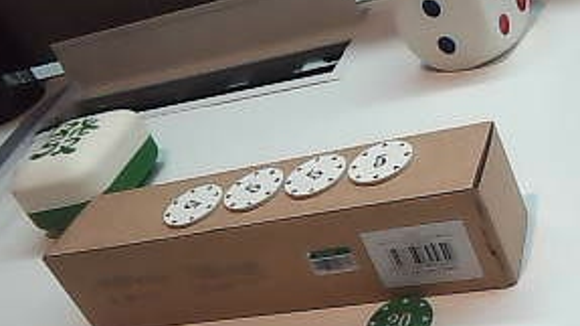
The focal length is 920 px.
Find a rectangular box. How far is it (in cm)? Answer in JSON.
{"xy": [287, 248], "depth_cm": 52.0}
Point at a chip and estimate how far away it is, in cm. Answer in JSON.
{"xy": [399, 324], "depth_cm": 50.3}
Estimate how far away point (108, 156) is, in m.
0.721
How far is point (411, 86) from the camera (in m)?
0.729
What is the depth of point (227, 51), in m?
0.933
